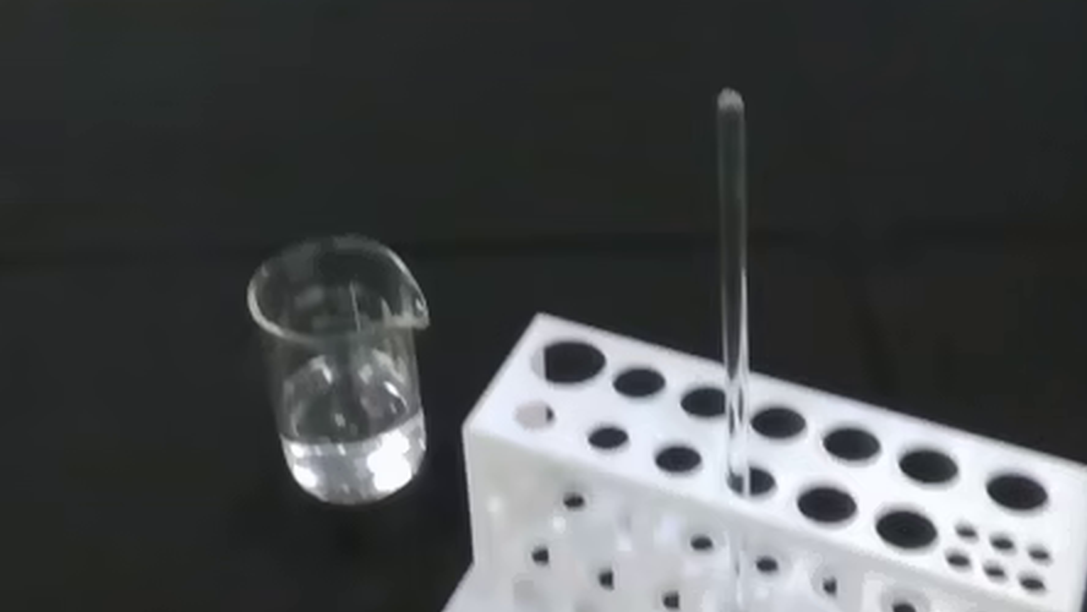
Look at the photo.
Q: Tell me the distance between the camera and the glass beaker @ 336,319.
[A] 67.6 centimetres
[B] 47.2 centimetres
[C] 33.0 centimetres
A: [A]
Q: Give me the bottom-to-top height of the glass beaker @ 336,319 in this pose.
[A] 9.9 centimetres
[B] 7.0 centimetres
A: [A]
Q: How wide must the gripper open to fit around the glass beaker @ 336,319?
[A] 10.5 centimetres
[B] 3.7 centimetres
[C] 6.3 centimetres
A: [C]
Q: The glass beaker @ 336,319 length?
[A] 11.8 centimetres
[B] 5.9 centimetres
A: [A]
